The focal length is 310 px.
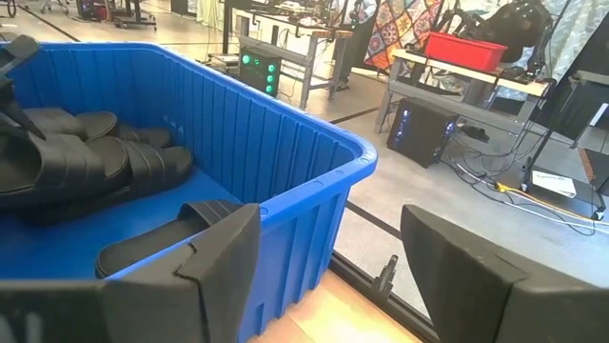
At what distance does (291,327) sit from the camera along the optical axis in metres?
0.371

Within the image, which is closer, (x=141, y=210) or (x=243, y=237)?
(x=243, y=237)

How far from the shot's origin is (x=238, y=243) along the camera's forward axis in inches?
3.18

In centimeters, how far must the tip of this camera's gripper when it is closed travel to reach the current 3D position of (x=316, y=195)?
15.4

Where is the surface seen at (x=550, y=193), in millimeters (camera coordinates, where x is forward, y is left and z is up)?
(2582, -2102, -200)

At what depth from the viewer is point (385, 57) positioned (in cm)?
557.2

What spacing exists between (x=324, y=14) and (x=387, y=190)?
7.445 feet

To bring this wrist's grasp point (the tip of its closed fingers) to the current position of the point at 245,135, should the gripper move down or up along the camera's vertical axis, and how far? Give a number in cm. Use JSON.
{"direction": "up", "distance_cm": 7.3}

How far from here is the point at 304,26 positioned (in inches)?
128.05

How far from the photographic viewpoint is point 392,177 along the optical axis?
2.559 metres

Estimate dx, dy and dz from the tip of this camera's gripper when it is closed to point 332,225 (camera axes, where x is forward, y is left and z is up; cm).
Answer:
(26.0, -2.5, -4.7)

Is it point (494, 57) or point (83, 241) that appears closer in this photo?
point (83, 241)

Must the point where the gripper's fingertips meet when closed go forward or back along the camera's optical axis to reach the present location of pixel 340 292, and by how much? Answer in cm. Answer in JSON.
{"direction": "forward", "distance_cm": 31.6}

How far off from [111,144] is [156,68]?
190 mm

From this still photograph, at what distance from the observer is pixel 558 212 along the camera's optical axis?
8.137 ft

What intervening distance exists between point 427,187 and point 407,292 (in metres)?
1.166

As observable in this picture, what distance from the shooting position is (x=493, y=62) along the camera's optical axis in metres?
2.550

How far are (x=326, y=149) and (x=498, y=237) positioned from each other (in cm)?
218.8

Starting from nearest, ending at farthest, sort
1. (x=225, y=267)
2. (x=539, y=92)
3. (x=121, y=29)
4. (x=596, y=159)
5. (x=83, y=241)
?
(x=225, y=267) < (x=83, y=241) < (x=539, y=92) < (x=596, y=159) < (x=121, y=29)

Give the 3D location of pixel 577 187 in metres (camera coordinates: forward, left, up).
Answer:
(2.590, -2.336, -0.144)

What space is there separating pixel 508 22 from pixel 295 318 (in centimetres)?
342.7

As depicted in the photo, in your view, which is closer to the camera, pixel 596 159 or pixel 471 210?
pixel 471 210

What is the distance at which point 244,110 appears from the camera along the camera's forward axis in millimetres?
473

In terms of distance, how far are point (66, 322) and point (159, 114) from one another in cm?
67.3

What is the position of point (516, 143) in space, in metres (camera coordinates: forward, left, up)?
(2.600, -1.820, 0.229)

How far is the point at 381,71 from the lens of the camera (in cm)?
565.6

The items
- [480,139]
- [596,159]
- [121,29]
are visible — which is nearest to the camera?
[480,139]
